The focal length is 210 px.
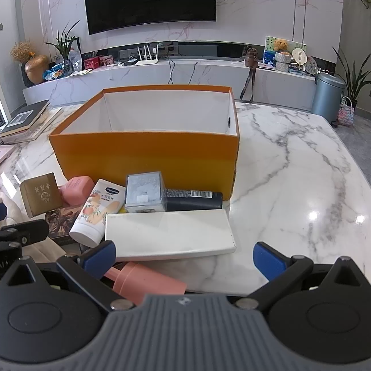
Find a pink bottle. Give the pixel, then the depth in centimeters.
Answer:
(146, 281), 20.1 centimeters

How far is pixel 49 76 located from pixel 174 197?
2.379 meters

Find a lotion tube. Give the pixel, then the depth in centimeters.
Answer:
(97,212), 25.9 centimeters

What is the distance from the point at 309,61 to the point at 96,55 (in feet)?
6.731

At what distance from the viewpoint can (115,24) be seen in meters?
1.448

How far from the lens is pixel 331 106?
51.47 inches

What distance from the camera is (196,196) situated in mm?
293

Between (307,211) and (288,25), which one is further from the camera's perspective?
(288,25)

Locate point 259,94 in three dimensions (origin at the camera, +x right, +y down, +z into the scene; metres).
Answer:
(0.617, -0.771, 1.608)

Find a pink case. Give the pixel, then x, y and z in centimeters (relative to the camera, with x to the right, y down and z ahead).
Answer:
(76, 190), at (-16.6, 0.6, 29.6)

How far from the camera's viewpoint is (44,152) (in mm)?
466

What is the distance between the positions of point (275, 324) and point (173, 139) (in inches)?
9.59

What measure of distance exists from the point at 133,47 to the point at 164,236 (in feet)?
6.714

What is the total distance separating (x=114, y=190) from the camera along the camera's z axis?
1.015 feet

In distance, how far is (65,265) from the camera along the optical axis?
7.5 centimetres

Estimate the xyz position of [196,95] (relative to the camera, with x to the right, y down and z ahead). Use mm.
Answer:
(24, -189, 422)

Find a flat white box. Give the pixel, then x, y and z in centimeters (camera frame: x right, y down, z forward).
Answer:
(169, 231), at (-1.9, 5.3, 24.1)

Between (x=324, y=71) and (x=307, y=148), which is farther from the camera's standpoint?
(x=324, y=71)

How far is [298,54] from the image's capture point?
1.418 metres

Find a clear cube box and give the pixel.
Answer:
(144, 193)

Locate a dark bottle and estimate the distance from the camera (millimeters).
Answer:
[193, 200], 290 millimeters

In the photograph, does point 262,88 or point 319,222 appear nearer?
point 319,222

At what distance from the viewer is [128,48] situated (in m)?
1.695
